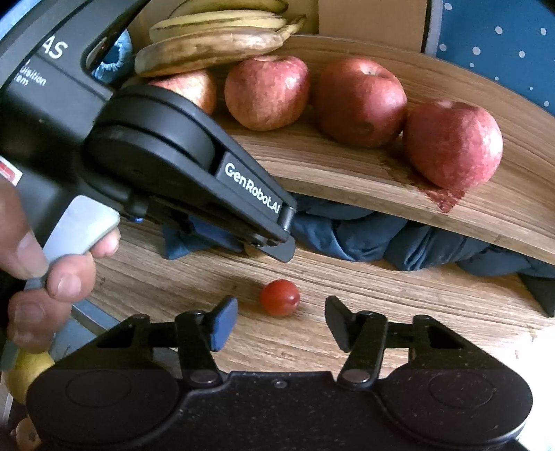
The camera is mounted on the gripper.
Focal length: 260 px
The estimated width of the small red round fruit at (279, 298) is 27 mm.
Taking depth into account, the small red round fruit at (279, 298) and the raised wooden shelf at (329, 169) are 88 mm apart.
